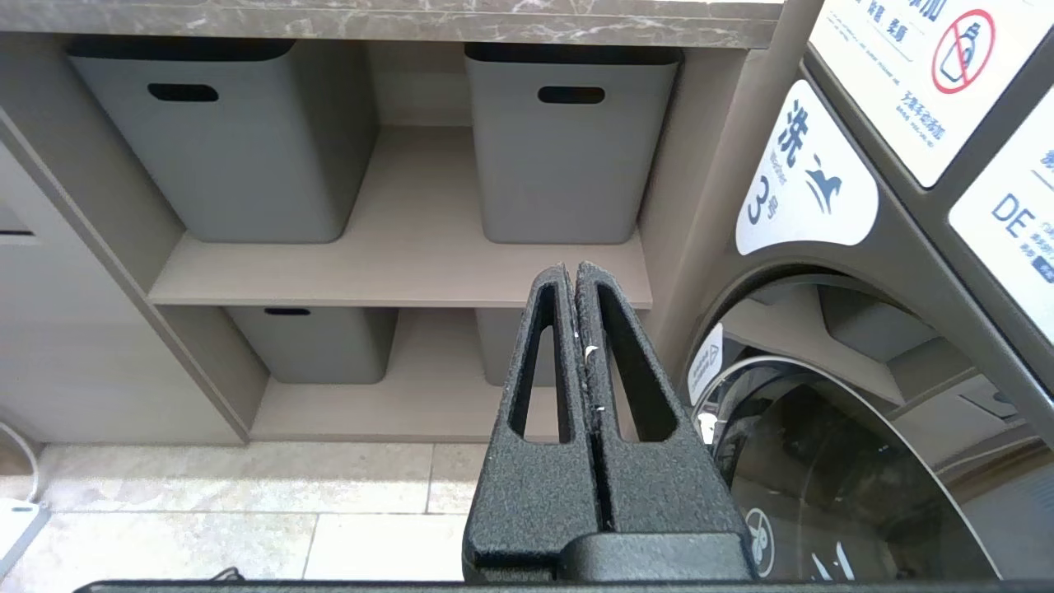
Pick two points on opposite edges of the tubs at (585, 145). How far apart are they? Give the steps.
Actual span ≈ 23.3 cm
Endpoints: (474, 142), (655, 147)
Span in the image = √((655 − 474)² + (147 − 142)²) = 181 px
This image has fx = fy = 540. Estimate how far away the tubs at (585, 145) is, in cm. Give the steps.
Distance from the camera = focal length × actual span ÷ span in the image = 540 × 23.3 ÷ 181 = 69.5 cm
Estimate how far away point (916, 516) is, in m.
0.285
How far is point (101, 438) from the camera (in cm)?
100.6
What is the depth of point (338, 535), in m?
0.957
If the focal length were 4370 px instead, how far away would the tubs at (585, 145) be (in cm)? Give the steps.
Distance from the camera = focal length × actual span ÷ span in the image = 4370 × 23.3 ÷ 181 = 562.5 cm
